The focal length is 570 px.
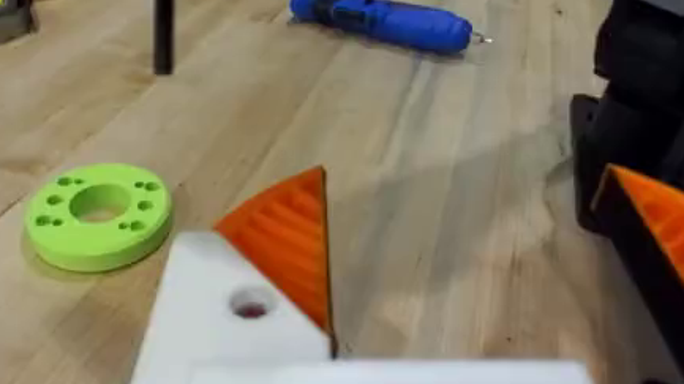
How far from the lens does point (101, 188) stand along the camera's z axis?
38.5 centimetres

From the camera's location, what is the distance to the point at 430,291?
0.369 metres

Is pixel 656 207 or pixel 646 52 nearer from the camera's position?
pixel 656 207

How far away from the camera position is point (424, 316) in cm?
35.4

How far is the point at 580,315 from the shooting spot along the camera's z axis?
368 millimetres

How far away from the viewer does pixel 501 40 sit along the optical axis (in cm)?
67.4

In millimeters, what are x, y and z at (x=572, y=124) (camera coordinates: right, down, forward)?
(214, -63, 536)

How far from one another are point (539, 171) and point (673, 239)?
0.321 m

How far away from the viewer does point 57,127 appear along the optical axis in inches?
18.02

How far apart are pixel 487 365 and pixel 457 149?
0.401 metres

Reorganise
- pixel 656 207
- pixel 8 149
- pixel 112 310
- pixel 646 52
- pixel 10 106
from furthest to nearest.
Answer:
pixel 10 106, pixel 8 149, pixel 646 52, pixel 112 310, pixel 656 207

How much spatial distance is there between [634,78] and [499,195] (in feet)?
0.411

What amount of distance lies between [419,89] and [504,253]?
0.728ft

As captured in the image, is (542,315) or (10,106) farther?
(10,106)

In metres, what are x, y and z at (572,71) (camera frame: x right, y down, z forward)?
(0.253, -0.132, 0.631)

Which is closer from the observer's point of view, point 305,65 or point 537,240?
point 537,240

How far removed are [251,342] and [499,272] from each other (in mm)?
293

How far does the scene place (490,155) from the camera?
492 millimetres

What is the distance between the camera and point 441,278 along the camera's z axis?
1.241ft

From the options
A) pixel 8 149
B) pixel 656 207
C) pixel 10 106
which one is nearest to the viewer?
pixel 656 207

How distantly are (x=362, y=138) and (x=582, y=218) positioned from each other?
0.601 ft

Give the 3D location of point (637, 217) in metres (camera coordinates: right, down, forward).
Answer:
(0.089, 0.007, 0.176)

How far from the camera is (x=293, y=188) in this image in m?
0.177
